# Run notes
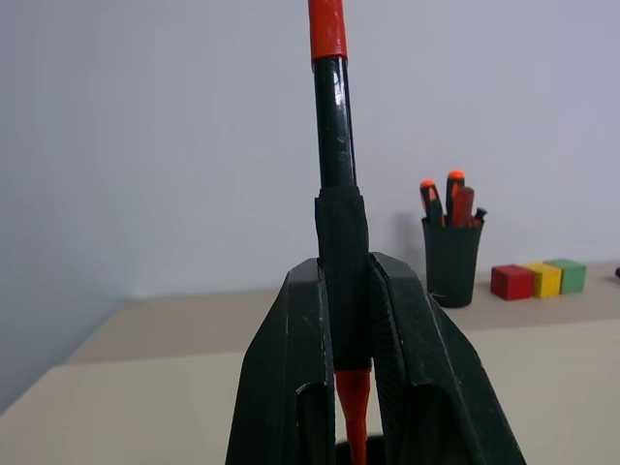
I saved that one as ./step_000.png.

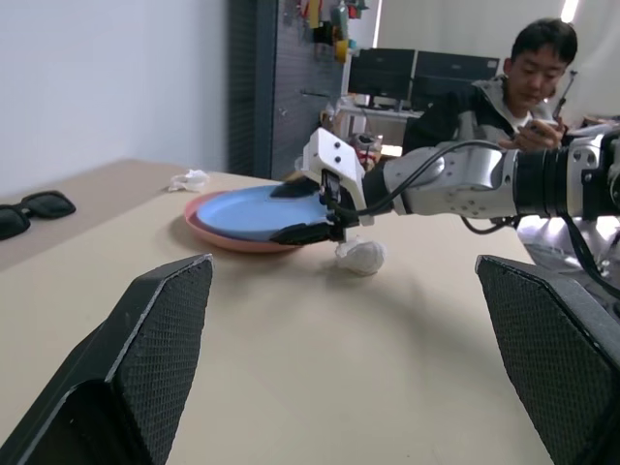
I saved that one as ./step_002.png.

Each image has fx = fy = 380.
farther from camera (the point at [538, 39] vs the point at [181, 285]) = point at [538, 39]
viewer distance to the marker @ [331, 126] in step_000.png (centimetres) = 9.9
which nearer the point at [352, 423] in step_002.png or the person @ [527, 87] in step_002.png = point at [352, 423] in step_002.png
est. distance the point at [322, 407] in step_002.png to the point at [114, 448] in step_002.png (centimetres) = 22.9
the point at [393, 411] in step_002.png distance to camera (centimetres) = 27.0
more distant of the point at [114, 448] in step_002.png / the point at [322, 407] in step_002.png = point at [322, 407] in step_002.png
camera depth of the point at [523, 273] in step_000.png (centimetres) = 54.0
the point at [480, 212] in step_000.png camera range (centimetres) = 52.0
